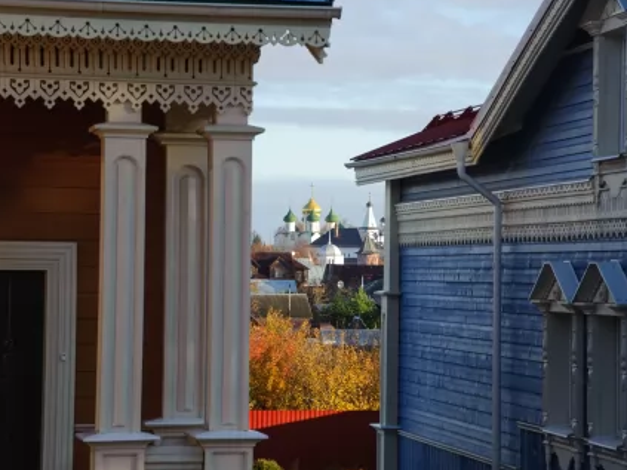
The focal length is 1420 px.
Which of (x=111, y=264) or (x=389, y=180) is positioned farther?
(x=389, y=180)

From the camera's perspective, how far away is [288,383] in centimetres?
3357

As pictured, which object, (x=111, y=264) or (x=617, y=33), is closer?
(x=111, y=264)

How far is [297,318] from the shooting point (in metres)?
66.5

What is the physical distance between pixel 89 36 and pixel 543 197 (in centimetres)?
729

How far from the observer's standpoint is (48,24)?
7767 mm

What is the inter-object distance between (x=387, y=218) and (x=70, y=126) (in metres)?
9.39

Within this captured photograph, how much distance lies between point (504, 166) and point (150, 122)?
262 inches

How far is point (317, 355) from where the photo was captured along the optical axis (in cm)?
3528

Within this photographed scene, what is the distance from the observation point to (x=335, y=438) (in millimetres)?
26804

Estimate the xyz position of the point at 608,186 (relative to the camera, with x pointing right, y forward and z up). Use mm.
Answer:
(2672, 12901, 443)

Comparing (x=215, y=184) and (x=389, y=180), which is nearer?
(x=215, y=184)

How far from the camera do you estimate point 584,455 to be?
13262mm

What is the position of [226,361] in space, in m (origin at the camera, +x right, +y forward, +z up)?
(-0.51, 8.34, -0.74)

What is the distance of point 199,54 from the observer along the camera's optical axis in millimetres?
8365

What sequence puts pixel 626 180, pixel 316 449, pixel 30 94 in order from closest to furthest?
1. pixel 30 94
2. pixel 626 180
3. pixel 316 449

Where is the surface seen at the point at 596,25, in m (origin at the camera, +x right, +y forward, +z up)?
(2.58, 12.96, 1.90)

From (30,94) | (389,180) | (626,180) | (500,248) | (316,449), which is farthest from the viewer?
(316,449)

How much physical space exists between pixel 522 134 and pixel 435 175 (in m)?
2.58

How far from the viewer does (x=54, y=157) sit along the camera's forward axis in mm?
9801

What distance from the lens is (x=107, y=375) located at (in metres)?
8.13

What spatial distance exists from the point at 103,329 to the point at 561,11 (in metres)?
6.87

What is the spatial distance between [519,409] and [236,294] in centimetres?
710
